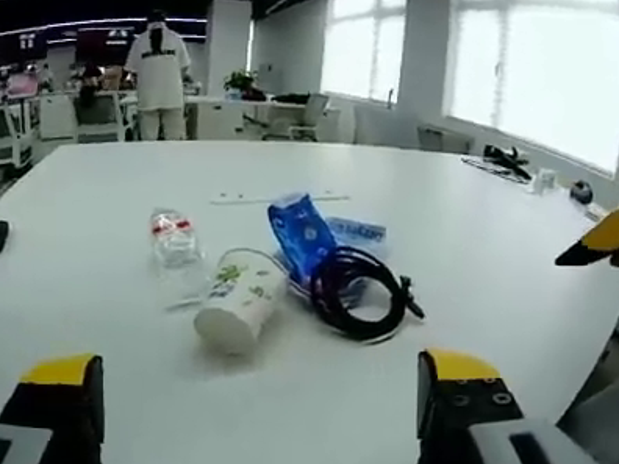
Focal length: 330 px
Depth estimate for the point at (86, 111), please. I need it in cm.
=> The estimated depth of the point at (86, 111) from the camera is 201.7 centimetres.
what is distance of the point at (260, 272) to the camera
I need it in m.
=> The camera is separated from the point at (260, 272) by 0.289 metres.
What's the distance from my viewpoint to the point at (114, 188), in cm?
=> Looking through the camera, the point at (114, 188) is about 57.4 centimetres away.
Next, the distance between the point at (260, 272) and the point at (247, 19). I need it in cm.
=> The distance of the point at (260, 272) from the point at (247, 19) is about 637.6 centimetres.
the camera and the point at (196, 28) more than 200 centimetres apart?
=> yes
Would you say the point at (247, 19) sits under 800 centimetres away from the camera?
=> yes
